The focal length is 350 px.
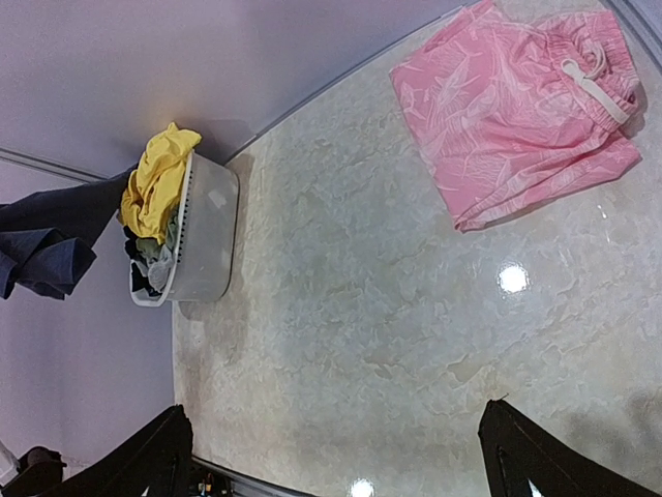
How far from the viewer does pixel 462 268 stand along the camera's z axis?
1.298ft

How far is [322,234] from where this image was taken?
0.558 m

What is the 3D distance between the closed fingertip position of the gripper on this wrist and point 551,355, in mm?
316

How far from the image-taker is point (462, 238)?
1.321 feet

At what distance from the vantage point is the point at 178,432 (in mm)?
86

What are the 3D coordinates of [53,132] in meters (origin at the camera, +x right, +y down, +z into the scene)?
(-0.671, -0.276, 0.632)

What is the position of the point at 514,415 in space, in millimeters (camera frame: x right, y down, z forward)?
(49, 45, 79)

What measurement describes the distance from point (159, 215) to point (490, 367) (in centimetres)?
57.5

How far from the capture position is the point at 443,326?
397mm

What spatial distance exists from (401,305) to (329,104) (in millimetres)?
389

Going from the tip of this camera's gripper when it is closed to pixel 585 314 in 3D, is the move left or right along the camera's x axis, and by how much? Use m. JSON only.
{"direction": "right", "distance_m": 0.256}

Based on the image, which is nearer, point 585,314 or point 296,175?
point 585,314

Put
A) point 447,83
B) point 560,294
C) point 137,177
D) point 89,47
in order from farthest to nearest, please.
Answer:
point 137,177 > point 89,47 > point 447,83 > point 560,294

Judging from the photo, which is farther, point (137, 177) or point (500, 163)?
point (137, 177)

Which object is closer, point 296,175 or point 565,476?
point 565,476

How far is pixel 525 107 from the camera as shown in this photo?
34.2 centimetres

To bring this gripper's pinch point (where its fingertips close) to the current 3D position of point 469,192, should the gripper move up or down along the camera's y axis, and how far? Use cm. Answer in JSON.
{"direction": "up", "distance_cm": 11.5}

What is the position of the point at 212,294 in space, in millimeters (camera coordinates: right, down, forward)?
(-246, 97, 693)

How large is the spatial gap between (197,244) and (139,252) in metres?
0.129

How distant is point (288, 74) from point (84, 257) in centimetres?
47.8

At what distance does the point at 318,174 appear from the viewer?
1.945ft

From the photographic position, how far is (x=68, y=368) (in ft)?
2.166

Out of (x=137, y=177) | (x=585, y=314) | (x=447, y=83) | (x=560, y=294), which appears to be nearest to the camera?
(x=585, y=314)

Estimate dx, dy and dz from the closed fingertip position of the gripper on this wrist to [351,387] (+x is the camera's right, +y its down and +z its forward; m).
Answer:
(0.025, 0.143, 0.374)

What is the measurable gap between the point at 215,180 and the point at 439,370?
551 millimetres

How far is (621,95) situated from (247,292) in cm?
65.9

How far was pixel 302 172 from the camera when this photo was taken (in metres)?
0.622
